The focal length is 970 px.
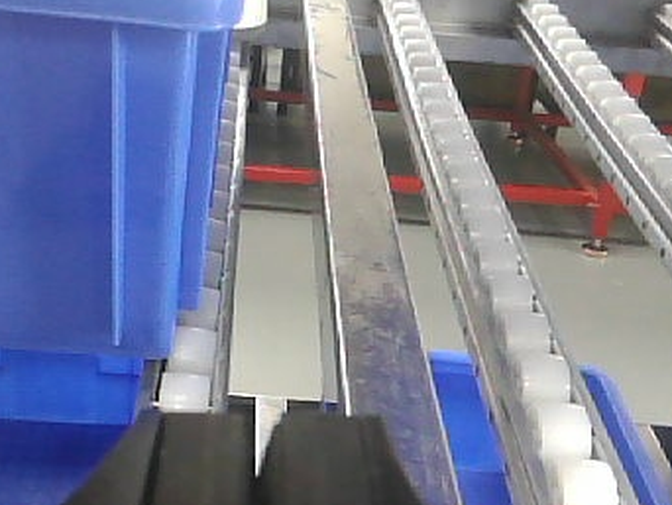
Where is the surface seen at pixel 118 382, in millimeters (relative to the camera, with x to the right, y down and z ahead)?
(-207, 124, 907)

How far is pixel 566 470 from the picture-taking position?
38.9 cm

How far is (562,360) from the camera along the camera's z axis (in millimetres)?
481

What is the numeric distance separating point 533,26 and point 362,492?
0.982m

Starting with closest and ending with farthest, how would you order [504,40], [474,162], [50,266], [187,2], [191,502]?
[191,502]
[187,2]
[50,266]
[474,162]
[504,40]

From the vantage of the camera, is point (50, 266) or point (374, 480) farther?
point (50, 266)

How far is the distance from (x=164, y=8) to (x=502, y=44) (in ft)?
2.656

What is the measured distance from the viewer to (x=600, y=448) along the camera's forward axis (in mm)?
406

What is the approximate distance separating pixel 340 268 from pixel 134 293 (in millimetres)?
124

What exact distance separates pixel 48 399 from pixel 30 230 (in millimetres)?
585

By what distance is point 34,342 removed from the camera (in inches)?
15.65

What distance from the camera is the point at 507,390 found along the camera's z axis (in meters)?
0.470

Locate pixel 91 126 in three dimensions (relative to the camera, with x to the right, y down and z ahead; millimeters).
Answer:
(-87, -45, 341)

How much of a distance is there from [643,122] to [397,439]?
20.39 inches

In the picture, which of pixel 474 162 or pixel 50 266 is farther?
pixel 474 162

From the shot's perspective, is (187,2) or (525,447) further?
(525,447)

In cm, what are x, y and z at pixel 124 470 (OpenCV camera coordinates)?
(-2.2, 2.3, 9.9)

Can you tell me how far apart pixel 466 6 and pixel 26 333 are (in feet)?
2.651

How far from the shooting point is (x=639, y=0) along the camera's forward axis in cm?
106.0

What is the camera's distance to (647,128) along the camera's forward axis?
0.794 m

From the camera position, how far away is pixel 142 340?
0.403 metres

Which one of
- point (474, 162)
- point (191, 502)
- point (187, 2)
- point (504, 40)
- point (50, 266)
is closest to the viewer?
point (191, 502)

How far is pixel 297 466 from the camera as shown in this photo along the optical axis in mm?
101
